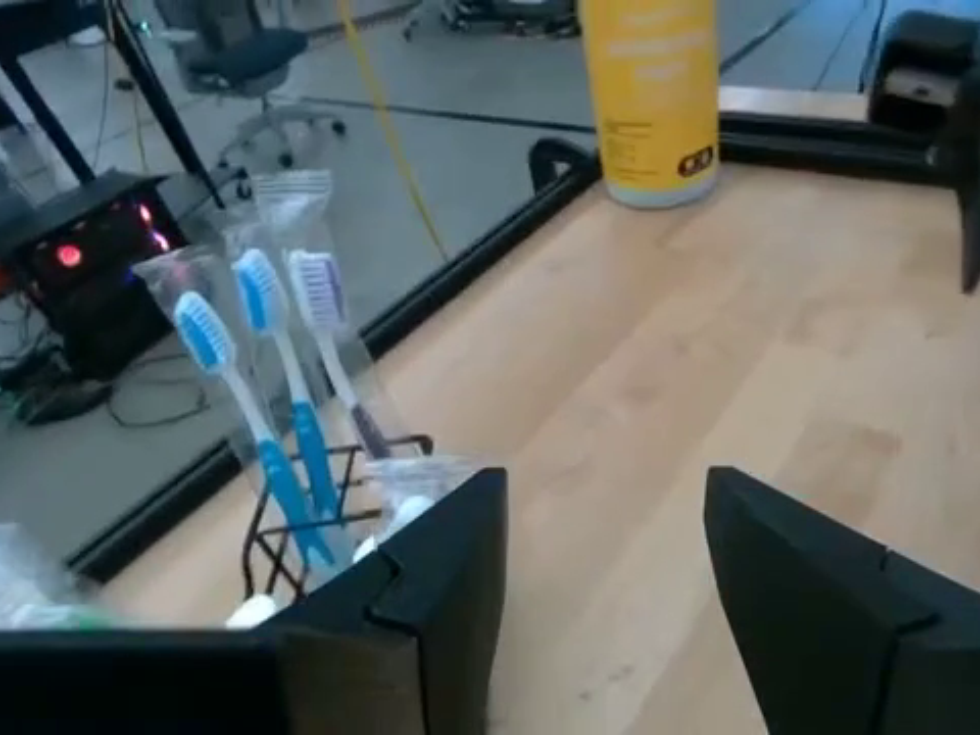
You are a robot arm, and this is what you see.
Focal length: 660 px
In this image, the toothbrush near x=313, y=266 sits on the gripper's left.
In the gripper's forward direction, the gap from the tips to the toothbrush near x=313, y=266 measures 5.4 inches.
